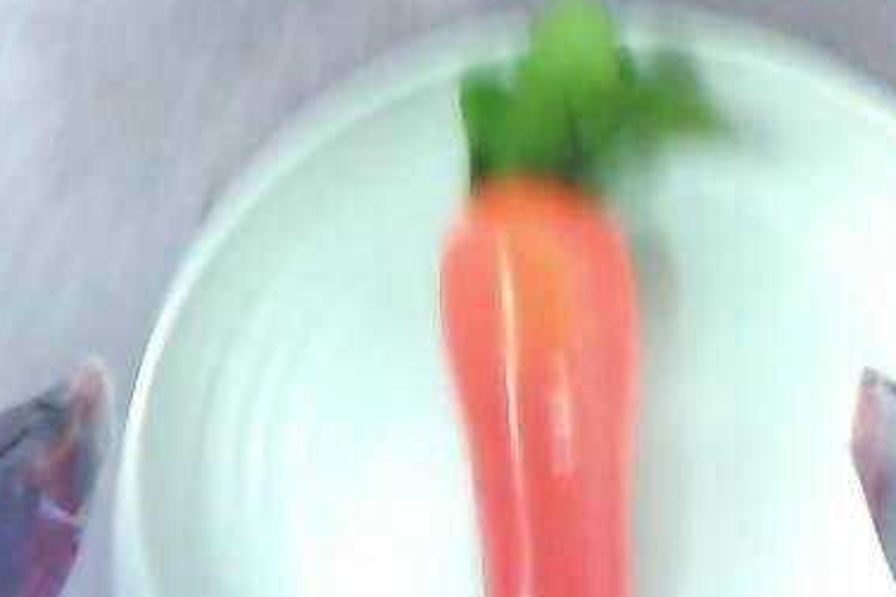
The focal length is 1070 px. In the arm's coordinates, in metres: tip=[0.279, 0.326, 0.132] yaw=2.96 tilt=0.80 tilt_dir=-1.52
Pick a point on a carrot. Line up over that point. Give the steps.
Carrot: at (543, 388)
Where the gripper would land: (578, 491)
Gap right in the image: about -0.007 m
Gap up in the image: about 0.019 m
Image right, in the arm's axes = (cos(yaw), sin(yaw)) = (cos(2.96), sin(2.96)) = (-0.984, 0.181)
Image up, in the arm's axes = (-sin(yaw), cos(yaw)) = (-0.181, -0.984)
Move = gap right * image right + gap up * image up = -0.007 * (-0.984, 0.181) + 0.019 * (-0.181, -0.984) = (0.003, -0.020) m
New position = tip + move = (0.279, 0.326) + (0.003, -0.020) = (0.282, 0.306) m
Distance to move = sqrt(0.003^2 + (-0.020)^2) = 0.02022 m
Lined up before moving (within 0.02 m)? 0.02022 >= 0.02, so no
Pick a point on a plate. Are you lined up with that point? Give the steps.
Plate: at (279, 412)
Where the gripper would land: (578, 491)
Gap right in the image: about -0.078 m
Gap up in the image: about 0.024 m
Image right, in the arm's axes = (cos(yaw), sin(yaw)) = (cos(2.96), sin(2.96)) = (-0.984, 0.181)
Image up, in the arm's axes = (-sin(yaw), cos(yaw)) = (-0.181, -0.984)
Move = gap right * image right + gap up * image up = -0.078 * (-0.984, 0.181) + 0.024 * (-0.181, -0.984) = (0.072, -0.038) m
New position = tip + move = (0.279, 0.326) + (0.072, -0.038) = (0.351, 0.288) m
Distance to move = sqrt(0.072^2 + (-0.038)^2) = 0.081 m
Lined up (within 0.02 m)? 0.081 >= 0.02, so no
